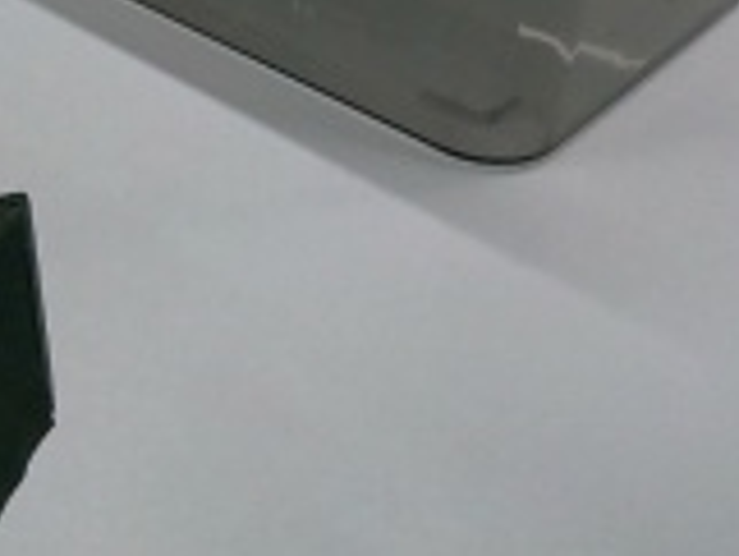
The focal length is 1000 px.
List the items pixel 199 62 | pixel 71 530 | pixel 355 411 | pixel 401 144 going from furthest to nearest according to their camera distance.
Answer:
1. pixel 199 62
2. pixel 401 144
3. pixel 355 411
4. pixel 71 530

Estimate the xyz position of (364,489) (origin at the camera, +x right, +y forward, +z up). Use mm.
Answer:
(-1, 172, -35)

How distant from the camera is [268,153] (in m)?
0.244

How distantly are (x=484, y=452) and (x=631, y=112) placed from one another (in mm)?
129

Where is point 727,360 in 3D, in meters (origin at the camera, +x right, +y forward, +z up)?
(0.072, 0.199, -0.016)

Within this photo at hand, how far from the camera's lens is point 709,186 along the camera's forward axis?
24.6 cm

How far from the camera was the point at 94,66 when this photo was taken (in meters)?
0.269

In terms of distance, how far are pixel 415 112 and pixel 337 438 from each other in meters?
0.097

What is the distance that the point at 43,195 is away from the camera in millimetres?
226

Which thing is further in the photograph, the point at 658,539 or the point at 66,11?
the point at 66,11

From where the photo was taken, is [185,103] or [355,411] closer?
[355,411]

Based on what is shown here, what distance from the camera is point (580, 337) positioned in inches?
7.95

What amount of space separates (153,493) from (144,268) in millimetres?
57

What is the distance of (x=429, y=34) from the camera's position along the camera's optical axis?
23.1 cm

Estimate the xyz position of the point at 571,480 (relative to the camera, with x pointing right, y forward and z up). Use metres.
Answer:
(0.035, 0.175, -0.034)

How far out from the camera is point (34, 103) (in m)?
0.254

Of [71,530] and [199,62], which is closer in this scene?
[71,530]

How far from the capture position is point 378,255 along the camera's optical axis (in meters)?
0.218

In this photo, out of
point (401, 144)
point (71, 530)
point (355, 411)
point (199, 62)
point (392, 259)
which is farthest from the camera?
point (199, 62)

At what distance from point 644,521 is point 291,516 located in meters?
0.059

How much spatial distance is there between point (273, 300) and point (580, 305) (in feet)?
0.209

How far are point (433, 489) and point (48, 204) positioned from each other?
0.110 m

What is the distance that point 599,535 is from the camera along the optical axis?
0.167 m
